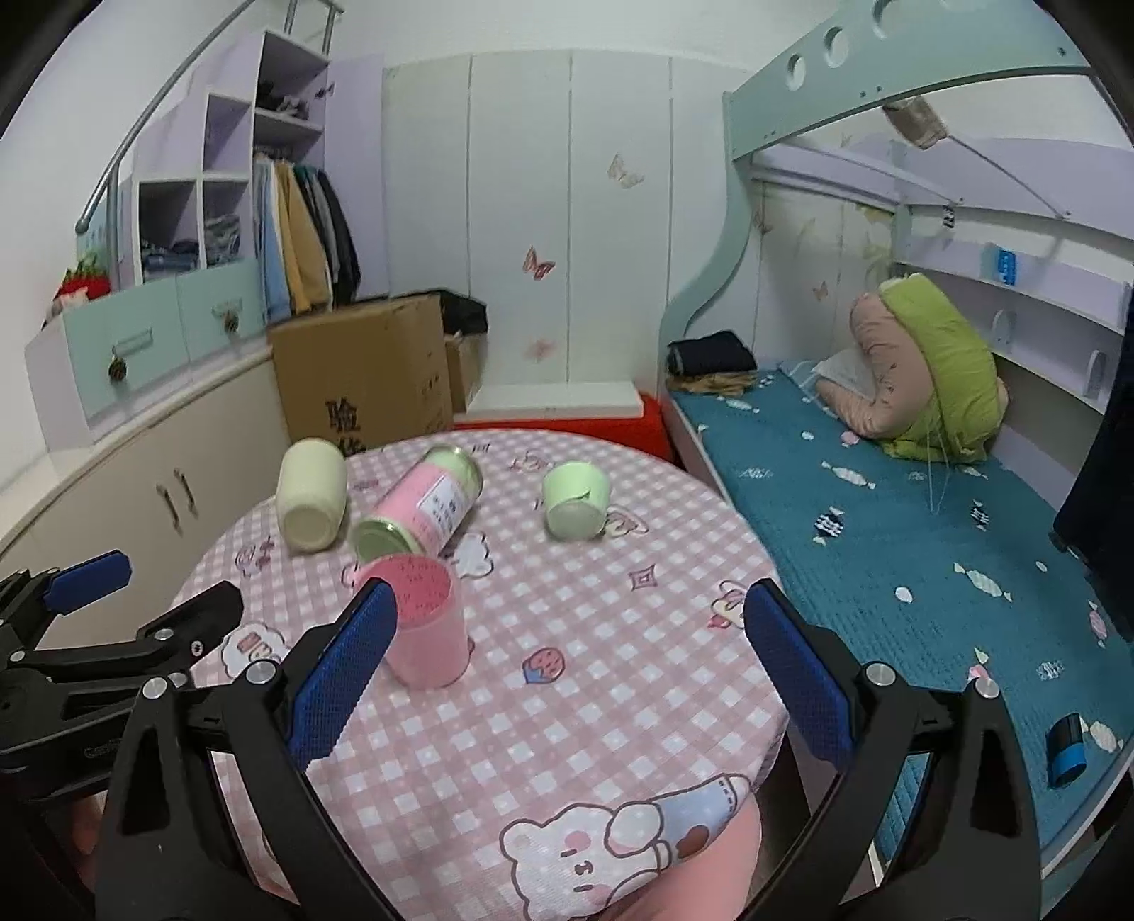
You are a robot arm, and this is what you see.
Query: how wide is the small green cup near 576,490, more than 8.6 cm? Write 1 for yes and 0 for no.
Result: 0
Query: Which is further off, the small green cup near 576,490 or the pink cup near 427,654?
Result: the small green cup
